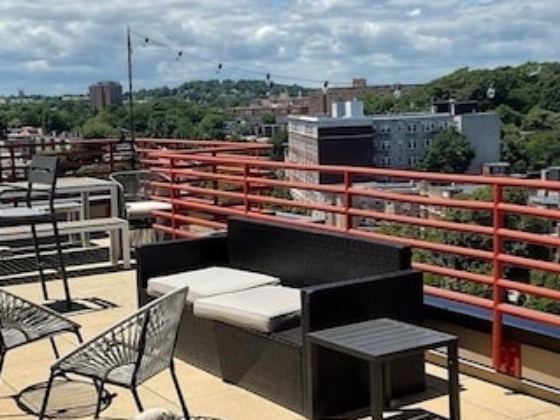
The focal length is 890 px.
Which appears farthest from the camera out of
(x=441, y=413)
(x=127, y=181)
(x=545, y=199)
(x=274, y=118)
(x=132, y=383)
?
(x=274, y=118)

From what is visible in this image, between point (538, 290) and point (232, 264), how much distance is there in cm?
200

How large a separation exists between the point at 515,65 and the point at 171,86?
37.9 meters

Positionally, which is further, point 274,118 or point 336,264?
point 274,118

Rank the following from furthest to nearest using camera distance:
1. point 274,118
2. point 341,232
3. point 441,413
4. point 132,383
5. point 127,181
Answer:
point 274,118 → point 127,181 → point 341,232 → point 441,413 → point 132,383

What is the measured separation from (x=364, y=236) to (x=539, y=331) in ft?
3.71

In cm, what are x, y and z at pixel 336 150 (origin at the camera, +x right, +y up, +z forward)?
(189, 201, 3029)

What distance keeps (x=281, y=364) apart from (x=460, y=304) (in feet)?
3.97

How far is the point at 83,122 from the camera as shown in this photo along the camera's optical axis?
2165 centimetres

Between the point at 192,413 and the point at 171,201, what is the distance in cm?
454

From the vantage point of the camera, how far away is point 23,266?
27.1 ft

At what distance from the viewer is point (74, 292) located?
23.3ft

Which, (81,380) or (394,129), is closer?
(81,380)

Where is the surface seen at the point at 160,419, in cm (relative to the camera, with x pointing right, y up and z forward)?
(-25, -44, 187)

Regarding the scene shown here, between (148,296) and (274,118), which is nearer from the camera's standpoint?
(148,296)

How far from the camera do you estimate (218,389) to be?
182 inches

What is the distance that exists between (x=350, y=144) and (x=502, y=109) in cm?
3076

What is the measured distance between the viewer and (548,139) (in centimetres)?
5271

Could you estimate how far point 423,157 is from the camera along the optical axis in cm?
4236

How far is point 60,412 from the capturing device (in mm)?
4305

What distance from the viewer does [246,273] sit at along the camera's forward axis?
5365mm

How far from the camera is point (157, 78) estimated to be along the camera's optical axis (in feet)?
155

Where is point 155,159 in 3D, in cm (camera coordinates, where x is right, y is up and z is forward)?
(-134, 55, 958)
